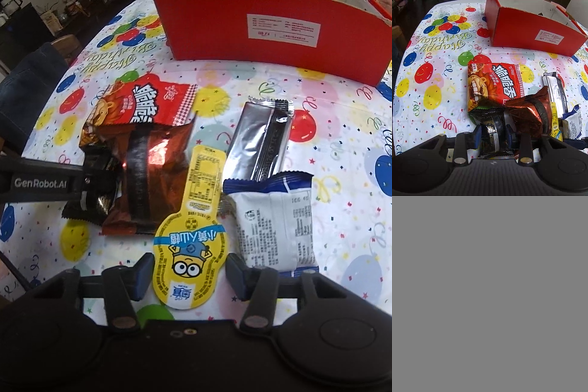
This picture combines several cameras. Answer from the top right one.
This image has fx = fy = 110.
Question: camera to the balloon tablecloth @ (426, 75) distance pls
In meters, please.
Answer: Its depth is about 0.205 m.

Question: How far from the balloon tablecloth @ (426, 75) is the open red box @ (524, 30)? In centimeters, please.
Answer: My estimate is 23.0 cm.

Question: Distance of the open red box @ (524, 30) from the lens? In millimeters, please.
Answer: 208 mm.

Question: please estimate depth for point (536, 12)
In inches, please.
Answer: The camera is 12.8 in from point (536, 12).

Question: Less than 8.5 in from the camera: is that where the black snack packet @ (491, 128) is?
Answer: Yep

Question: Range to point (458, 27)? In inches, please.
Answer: Approximately 10.9 in.

